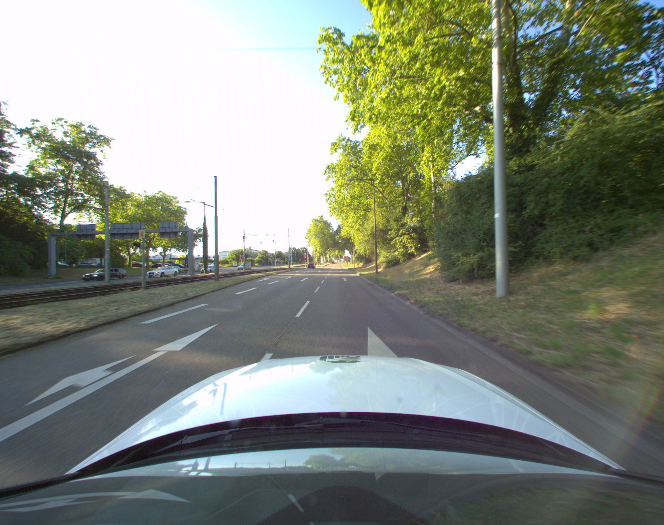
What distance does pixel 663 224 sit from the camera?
22.9 feet

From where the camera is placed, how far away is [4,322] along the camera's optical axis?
6.43 meters

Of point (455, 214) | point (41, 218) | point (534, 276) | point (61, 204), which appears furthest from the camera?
point (41, 218)

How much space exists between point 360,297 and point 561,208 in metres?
7.87

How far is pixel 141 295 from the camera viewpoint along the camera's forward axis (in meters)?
11.6

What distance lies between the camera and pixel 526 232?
386 inches

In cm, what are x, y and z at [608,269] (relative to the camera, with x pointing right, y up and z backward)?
(694, -20, -636)

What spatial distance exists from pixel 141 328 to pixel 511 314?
9.03 metres

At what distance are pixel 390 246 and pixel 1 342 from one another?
2903 cm

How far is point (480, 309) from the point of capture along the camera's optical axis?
6.69m

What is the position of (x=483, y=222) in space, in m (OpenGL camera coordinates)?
(5.46, 1.43, -9.27)

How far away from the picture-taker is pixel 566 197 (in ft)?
28.9

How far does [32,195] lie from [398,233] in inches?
1734

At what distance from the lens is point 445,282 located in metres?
12.4

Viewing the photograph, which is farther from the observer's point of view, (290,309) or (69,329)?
(290,309)

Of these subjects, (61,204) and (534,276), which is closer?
(534,276)

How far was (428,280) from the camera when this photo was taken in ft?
45.8

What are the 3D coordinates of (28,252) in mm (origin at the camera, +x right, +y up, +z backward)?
(-36806, 1049, -29636)

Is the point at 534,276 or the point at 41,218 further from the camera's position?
the point at 41,218

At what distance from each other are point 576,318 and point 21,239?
5109cm

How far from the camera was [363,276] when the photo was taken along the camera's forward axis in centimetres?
2561

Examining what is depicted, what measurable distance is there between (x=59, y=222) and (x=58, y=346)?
148 ft

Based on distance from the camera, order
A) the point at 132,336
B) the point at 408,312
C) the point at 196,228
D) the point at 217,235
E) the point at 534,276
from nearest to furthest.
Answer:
the point at 132,336, the point at 408,312, the point at 534,276, the point at 217,235, the point at 196,228
